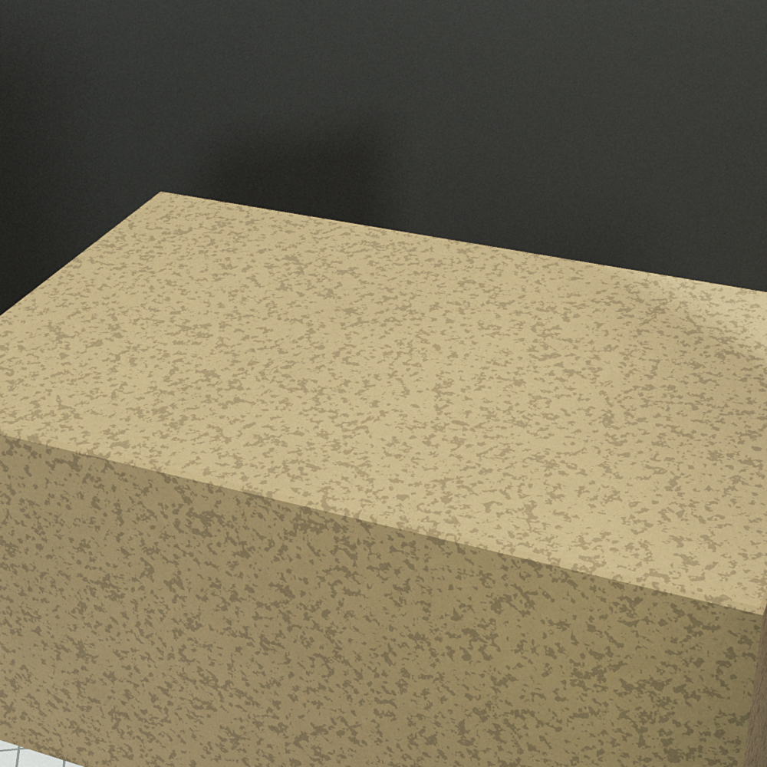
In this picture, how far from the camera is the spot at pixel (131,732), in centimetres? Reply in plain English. I'd estimate 34 cm.
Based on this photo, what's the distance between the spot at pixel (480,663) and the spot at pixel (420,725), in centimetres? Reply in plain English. About 2 cm apart.
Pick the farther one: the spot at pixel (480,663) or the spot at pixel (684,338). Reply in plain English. The spot at pixel (684,338), I'd say.
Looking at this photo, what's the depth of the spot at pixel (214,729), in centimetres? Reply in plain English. About 33 cm.
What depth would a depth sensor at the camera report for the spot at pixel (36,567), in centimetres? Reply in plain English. It's 32 cm away.
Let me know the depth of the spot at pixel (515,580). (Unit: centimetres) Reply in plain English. Roughly 27 cm from the viewpoint.
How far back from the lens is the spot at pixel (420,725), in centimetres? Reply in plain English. Roughly 30 cm.
